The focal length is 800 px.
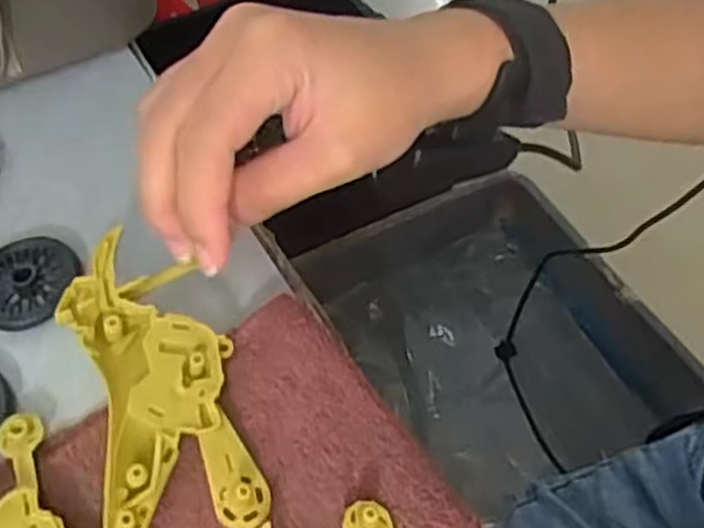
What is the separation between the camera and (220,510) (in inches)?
9.58

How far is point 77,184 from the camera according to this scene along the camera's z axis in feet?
1.096

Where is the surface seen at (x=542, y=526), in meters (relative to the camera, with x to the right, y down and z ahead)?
(0.103, 0.140, 0.475)

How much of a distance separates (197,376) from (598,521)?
0.268 m

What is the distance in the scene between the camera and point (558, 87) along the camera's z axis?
0.307 meters

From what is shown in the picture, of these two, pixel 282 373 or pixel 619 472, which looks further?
pixel 619 472

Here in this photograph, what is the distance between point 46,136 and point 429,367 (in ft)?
2.211

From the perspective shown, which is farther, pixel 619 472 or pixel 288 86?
pixel 619 472

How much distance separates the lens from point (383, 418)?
0.254 m

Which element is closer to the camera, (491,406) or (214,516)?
(214,516)

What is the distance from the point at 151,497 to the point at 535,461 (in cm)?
68.8

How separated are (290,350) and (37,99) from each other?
0.183 meters

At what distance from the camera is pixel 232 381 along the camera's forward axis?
26.7cm

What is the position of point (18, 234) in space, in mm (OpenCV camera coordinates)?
(-131, -12, 307)

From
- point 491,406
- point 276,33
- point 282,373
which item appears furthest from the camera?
point 491,406

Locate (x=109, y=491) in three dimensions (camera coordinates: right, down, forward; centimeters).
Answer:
(-6.9, 6.3, 23.5)

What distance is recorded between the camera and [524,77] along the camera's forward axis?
30.2cm

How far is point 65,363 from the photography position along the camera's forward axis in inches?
10.79

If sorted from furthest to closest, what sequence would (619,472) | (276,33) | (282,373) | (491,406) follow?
1. (491,406)
2. (619,472)
3. (282,373)
4. (276,33)

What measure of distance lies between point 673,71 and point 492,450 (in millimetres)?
613

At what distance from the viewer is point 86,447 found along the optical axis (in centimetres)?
25.5

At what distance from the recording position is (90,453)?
25.4 cm

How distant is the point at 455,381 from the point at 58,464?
0.727 metres
